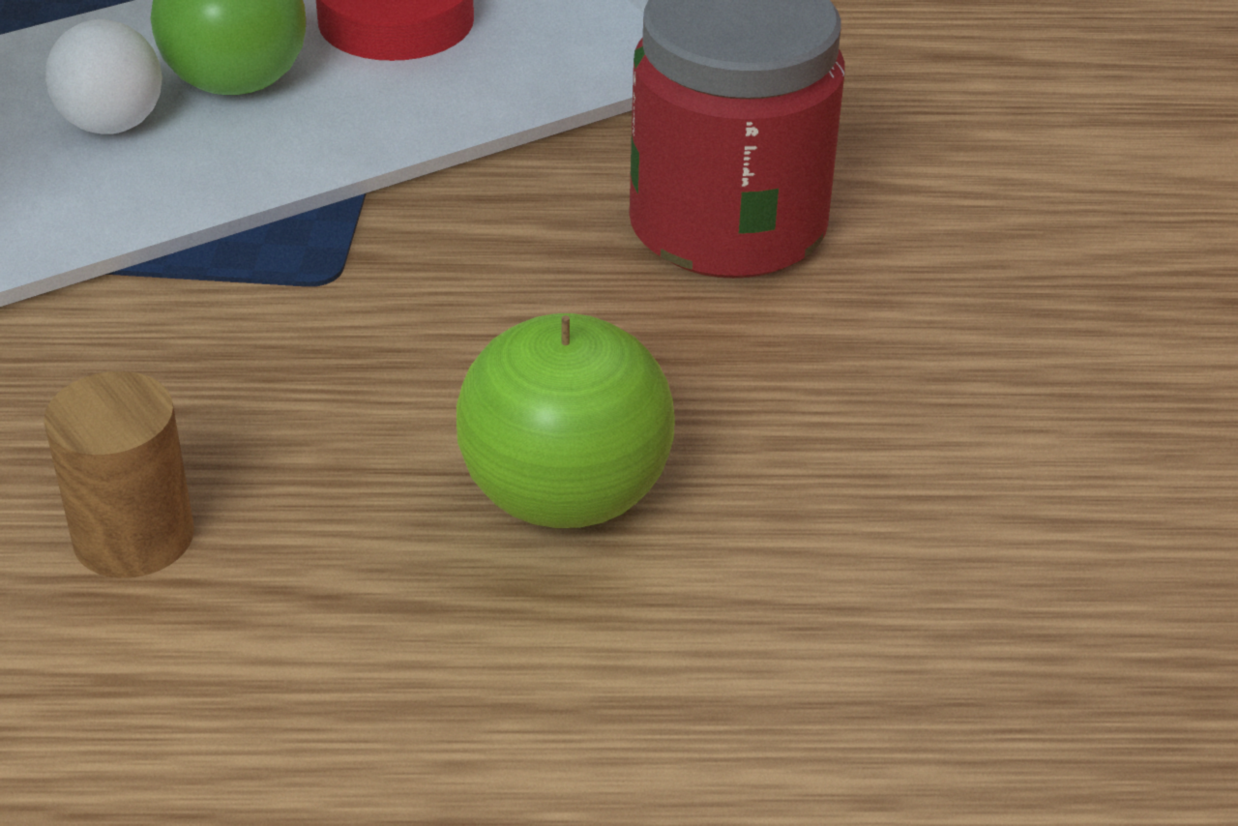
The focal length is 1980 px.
Question: Guess how far the point at [798, 313] is from the lens.
Answer: 74.6 centimeters

Question: In this picture, how far from the camera is the point at [150, 412]?
Answer: 61.6 centimeters

Question: How far from the camera would you say the jar at pixel [735, 132] is?
Answer: 71.1 centimeters

